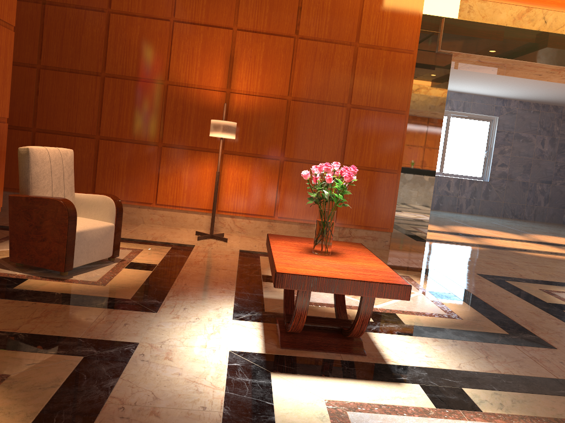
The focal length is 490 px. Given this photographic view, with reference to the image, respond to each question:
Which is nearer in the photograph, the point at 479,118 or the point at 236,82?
the point at 236,82

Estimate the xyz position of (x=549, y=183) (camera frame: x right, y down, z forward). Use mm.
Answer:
(7954, -264, 14578)

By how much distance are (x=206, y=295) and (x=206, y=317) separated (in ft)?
1.58

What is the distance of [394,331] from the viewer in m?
3.41

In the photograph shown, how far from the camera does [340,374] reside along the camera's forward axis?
2.63 m

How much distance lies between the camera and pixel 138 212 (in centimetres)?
647

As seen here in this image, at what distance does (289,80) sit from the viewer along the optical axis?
6.40 m

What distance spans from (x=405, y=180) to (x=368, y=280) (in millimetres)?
4318

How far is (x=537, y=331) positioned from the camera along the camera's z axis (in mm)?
3793

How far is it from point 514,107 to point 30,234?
1396cm

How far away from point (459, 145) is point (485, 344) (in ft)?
39.3

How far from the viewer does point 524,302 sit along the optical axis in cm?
466

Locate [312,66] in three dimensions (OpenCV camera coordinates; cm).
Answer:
(39, -164, 641)

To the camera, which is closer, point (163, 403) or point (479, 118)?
point (163, 403)

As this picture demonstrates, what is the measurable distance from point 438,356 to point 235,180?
12.9 ft

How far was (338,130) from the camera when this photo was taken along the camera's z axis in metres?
6.50

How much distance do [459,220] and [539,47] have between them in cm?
634

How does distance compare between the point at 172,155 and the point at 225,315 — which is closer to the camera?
the point at 225,315

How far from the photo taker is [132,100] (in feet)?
20.6

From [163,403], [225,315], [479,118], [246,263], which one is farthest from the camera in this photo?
[479,118]

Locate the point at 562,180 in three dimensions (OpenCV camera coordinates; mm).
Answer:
(8362, -330, 14600)

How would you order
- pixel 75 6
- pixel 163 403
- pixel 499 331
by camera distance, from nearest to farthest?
pixel 163 403
pixel 499 331
pixel 75 6

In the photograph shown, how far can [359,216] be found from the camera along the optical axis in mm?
6621
